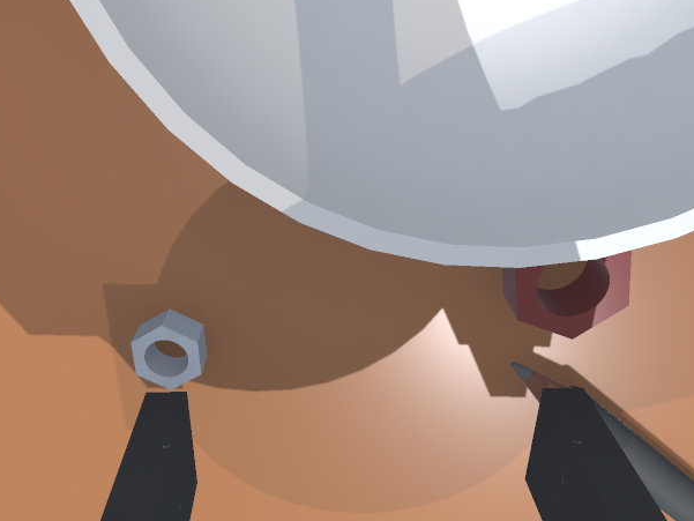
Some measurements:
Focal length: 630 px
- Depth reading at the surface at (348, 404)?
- 13.4 cm
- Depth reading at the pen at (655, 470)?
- 13.2 cm
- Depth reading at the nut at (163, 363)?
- 12.5 cm
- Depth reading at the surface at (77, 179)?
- 11.1 cm
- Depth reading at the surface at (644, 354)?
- 13.0 cm
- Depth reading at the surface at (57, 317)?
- 12.3 cm
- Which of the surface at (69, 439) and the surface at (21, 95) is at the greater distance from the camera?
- the surface at (69, 439)
